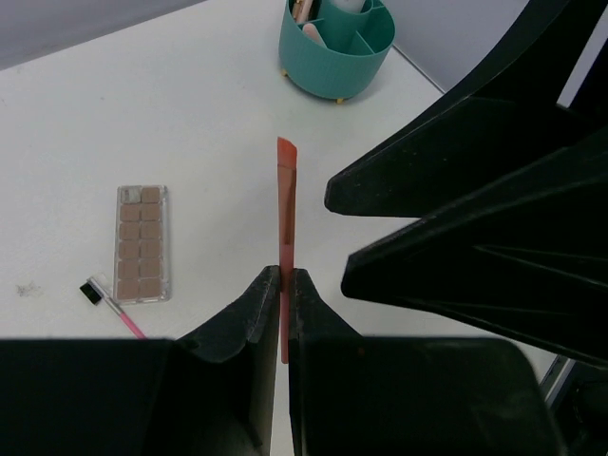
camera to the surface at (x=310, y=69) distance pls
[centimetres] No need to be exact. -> 48
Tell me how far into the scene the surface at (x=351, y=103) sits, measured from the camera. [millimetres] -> 541
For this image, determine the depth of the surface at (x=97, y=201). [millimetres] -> 397
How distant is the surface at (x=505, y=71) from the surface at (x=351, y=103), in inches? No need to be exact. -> 18
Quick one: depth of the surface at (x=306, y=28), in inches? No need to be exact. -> 17
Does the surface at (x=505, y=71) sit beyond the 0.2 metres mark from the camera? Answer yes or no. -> No.
